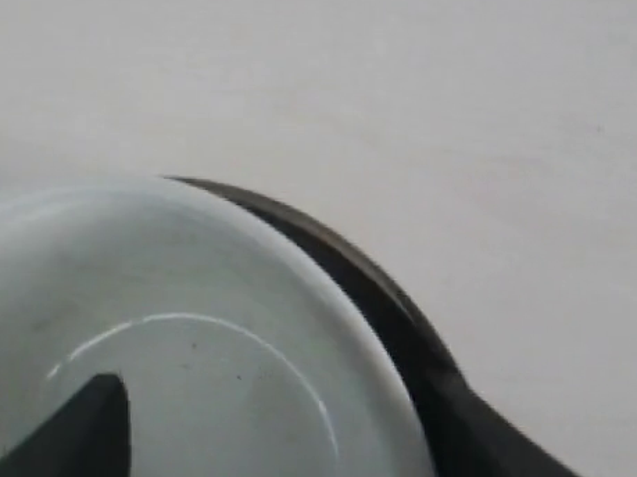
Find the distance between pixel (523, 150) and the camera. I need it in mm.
Around 212 mm
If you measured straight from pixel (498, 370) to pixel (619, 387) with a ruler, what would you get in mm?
Around 32 mm
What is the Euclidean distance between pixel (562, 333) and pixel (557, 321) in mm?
Around 4 mm
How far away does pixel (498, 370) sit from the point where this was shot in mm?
Around 203 mm
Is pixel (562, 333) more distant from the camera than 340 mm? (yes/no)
No
